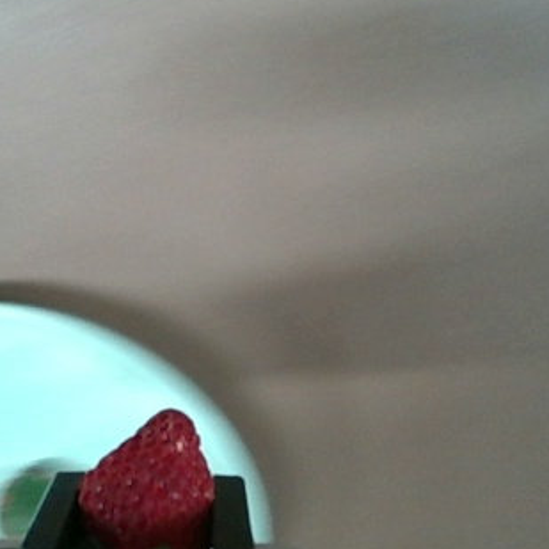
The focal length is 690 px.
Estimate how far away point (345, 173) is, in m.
0.232
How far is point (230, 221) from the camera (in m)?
0.239
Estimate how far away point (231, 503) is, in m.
0.146
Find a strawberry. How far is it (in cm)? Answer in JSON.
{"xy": [146, 498], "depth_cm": 13.9}
